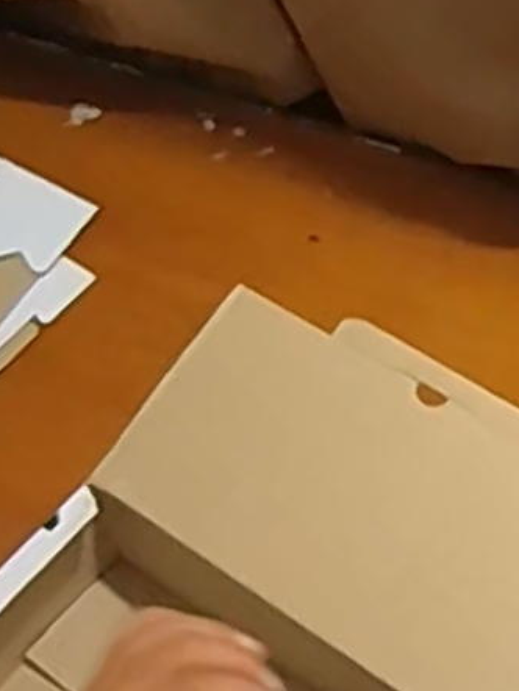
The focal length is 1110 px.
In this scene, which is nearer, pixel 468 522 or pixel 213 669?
pixel 213 669

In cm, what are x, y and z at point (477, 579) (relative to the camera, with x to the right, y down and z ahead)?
(11.6, 12.5, 58.3)

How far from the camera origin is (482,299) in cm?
83.3

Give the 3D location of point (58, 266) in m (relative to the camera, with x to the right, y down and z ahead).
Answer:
(-0.149, -0.059, 0.857)

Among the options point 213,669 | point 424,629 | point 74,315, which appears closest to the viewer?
point 213,669

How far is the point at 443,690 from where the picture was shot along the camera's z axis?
0.565 m

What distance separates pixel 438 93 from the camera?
0.829m

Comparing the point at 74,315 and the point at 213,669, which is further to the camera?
the point at 74,315

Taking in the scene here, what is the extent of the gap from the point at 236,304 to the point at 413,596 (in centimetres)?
19.7

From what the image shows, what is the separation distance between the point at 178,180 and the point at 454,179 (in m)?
0.225

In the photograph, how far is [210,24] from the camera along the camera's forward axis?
88.0 centimetres

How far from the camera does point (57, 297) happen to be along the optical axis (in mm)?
845

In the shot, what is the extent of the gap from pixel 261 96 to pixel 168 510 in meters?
0.433

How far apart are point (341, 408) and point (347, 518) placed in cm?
6.2

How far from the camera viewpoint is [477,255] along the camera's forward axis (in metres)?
0.865

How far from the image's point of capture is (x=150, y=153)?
0.934m

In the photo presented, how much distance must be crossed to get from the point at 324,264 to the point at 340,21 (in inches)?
7.14

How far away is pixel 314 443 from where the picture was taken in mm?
634

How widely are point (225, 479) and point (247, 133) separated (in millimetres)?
399

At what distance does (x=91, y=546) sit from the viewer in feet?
2.254

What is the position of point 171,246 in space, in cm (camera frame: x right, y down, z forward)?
(-6.7, -7.6, 87.1)

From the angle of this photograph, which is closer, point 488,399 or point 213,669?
point 213,669

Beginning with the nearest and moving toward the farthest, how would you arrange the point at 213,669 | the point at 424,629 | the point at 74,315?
1. the point at 213,669
2. the point at 424,629
3. the point at 74,315
